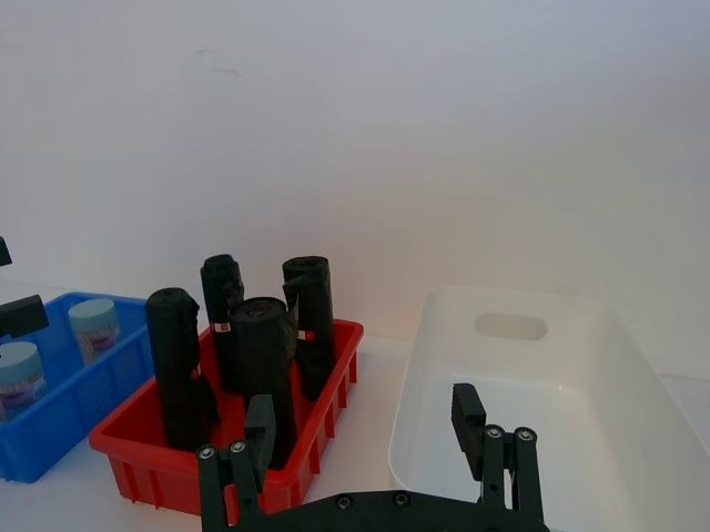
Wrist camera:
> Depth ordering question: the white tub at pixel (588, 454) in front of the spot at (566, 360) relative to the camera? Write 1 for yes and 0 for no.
1
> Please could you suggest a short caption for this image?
Gripper facing red, blue and white bins
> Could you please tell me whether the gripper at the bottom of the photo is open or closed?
The gripper is open, with its two fingers spread wide apart.
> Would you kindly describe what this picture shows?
A black gripper reaches over a white surface holding a red bin of upright black rolls, a blue bin of containers with pale blue lids, and an empty white tub.
